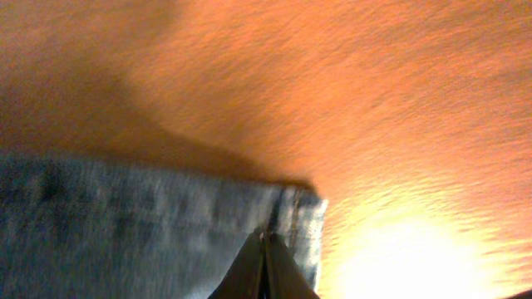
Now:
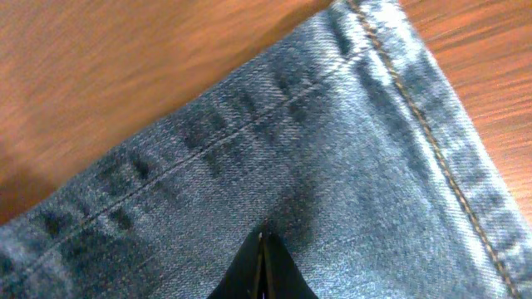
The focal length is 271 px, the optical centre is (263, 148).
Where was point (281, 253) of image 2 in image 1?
on the gripper
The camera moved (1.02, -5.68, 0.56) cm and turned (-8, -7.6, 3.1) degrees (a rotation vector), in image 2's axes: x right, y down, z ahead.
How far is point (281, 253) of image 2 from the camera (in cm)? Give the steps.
Match in image 1: it moves with the camera, so can't triangulate
Depth ≈ 7.5 cm
